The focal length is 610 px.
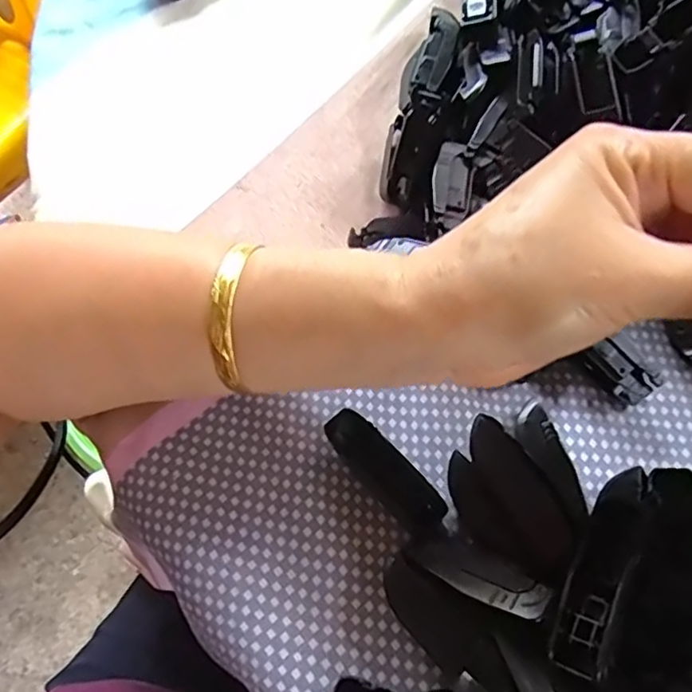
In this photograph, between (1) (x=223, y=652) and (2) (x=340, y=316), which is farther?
(1) (x=223, y=652)

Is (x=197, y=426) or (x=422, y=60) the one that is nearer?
(x=197, y=426)

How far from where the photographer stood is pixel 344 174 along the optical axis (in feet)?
0.993

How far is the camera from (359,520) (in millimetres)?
234

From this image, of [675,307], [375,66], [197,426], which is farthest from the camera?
[375,66]

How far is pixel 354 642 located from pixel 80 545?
3.120 feet

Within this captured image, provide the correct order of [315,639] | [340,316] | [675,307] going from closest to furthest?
[675,307], [340,316], [315,639]

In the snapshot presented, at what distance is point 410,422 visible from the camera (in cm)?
25.1

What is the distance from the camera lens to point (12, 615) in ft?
3.207

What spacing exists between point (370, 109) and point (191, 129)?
16.9 centimetres

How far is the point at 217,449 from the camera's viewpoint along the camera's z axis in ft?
0.812

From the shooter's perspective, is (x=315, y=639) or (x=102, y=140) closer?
(x=315, y=639)

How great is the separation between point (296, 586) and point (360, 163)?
0.200 metres

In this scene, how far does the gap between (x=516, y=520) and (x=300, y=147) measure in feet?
0.683

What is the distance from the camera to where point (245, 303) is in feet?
0.635

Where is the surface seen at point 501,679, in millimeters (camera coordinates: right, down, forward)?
(50, 107, 194)

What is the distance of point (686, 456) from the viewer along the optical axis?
0.239 metres

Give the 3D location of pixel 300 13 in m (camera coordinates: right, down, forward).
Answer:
(-0.032, -0.233, 0.425)

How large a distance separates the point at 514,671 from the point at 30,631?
101.4 cm

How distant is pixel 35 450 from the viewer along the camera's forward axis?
1.113 metres

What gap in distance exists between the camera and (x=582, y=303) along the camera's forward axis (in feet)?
0.521

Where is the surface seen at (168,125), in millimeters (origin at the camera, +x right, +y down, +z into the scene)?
(-122, -152, 417)

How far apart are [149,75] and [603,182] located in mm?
316
